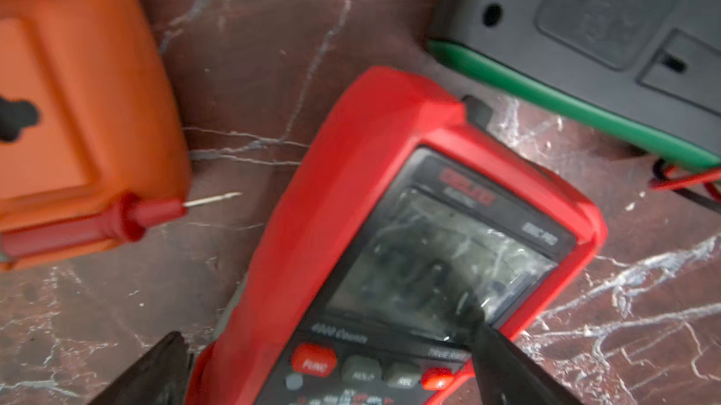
How far off are the gripper fingertips from the orange multimeter at (x=21, y=102)? (in cm) No need to be exact. Answer: About 10 cm.
If I'm the end effector, what's the offset to the green-edged multimeter at (x=599, y=24) from my fingertips? (in cm) No need to be exact. Answer: Right: 7 cm, up: 9 cm, forward: 2 cm.
